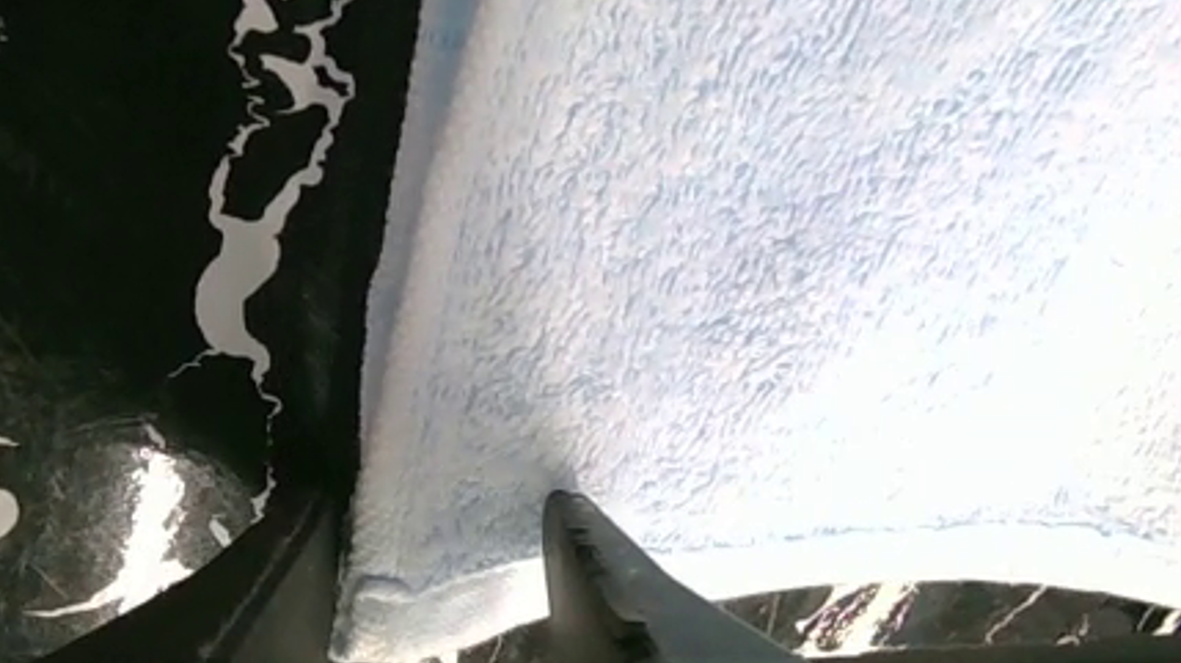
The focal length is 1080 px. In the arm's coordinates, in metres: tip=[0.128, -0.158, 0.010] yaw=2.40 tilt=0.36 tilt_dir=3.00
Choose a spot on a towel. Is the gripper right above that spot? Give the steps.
Towel: at (854, 226)
Where the gripper would land: (430, 520)
Error right in the picture ≈ 0.058 m
Error up in the picture ≈ 0.038 m
Picture right, in the arm's axes = (cos(yaw), sin(yaw)) = (cos(2.40), sin(2.40)) = (-0.737, 0.675)
Picture up, in the arm's axes = (-sin(yaw), cos(yaw)) = (-0.675, -0.737)
Move = error right × picture right + error up × picture up = 0.058 × (-0.737, 0.675) + 0.038 × (-0.675, -0.737) = (-0.068, 0.011) m
Goal = tip + move = (0.128, -0.158) + (-0.068, 0.011) = (0.060, -0.147) m
Length of the move = √((-0.068)² + 0.011²) = 0.069 m
Lined up (within 0.02 m)? 0.069 ≥ 0.02, so no
